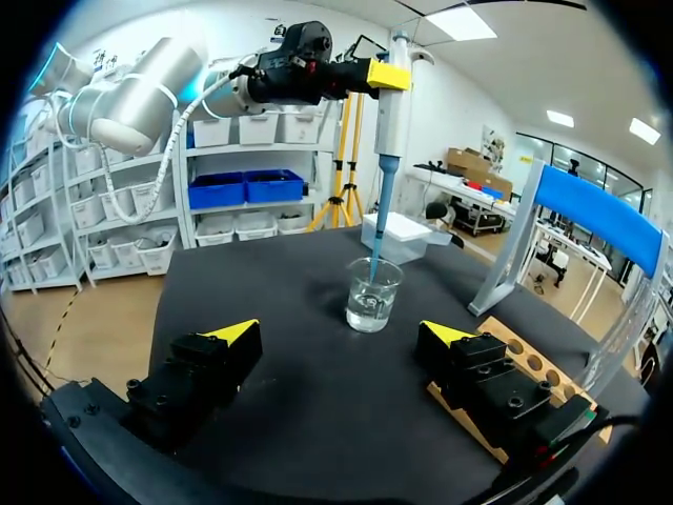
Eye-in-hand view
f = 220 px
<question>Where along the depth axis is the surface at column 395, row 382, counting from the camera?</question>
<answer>208 millimeters</answer>
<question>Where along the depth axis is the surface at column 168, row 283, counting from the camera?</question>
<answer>302 millimeters</answer>
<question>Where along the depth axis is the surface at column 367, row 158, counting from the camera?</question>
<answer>2362 millimeters</answer>
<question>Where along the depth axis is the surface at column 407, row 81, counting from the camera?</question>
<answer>158 millimeters</answer>
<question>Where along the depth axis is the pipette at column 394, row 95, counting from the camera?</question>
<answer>170 millimeters</answer>
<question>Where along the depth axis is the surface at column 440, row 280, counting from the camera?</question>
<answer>403 millimeters</answer>
